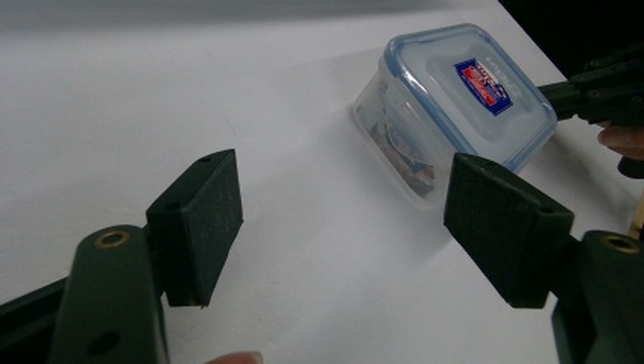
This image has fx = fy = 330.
camera-nearest of the point at (345, 319) and the point at (587, 112) = the point at (345, 319)
range the point at (345, 319) to the point at (342, 129) = 4.2 in
straight-line distance the point at (105, 178) to the point at (392, 100) = 5.2 in
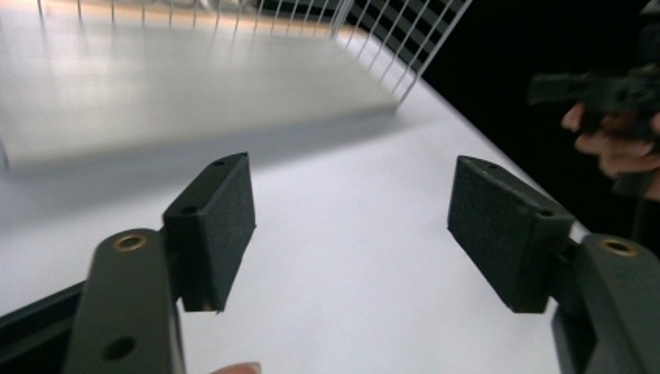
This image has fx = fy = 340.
camera-nearest of the point at (91, 134) and the point at (489, 147) = the point at (91, 134)
range the point at (66, 109) to the point at (394, 186) = 10.7 in
straight-line distance the point at (489, 147) to the point at (123, 116) = 19.2 in
